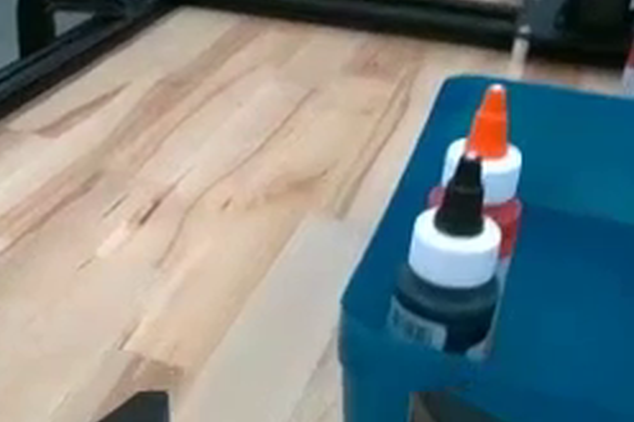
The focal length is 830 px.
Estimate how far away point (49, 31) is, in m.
0.71
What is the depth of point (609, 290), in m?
0.41
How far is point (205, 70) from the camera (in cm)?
64.8
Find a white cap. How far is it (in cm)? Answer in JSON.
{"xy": [451, 262], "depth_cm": 25.7}
